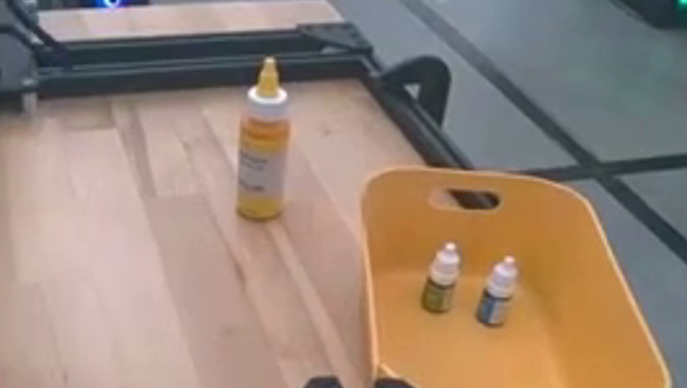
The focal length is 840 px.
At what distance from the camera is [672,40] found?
3.478 m

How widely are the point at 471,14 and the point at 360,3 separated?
0.447 m

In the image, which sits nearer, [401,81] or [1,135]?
[1,135]

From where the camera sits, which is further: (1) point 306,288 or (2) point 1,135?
(2) point 1,135

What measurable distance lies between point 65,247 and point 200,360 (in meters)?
0.145

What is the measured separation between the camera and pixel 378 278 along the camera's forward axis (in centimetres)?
57.5

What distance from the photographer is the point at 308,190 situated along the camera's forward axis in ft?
2.193

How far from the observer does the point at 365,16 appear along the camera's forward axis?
3381 mm

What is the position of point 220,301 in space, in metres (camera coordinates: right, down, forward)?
(-0.081, 0.070, 0.541)

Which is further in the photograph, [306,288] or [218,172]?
[218,172]

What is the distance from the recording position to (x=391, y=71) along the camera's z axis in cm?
79.9

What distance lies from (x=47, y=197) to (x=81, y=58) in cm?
20.9

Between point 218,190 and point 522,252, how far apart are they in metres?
0.235

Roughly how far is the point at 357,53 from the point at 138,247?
1.160ft

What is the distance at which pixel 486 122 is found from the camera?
2716 mm

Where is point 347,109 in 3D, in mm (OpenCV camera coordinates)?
(1, -75, 785)

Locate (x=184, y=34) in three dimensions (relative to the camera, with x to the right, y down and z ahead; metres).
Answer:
(-0.156, -0.153, 0.828)

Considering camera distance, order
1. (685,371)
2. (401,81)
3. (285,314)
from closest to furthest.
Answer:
(285,314) < (401,81) < (685,371)

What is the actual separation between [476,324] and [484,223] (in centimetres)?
6.6

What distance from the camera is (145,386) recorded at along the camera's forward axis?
0.470 m

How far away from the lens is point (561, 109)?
2859mm

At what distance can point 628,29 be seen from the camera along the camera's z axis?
3541mm

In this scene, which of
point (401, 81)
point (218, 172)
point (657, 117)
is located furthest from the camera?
point (657, 117)
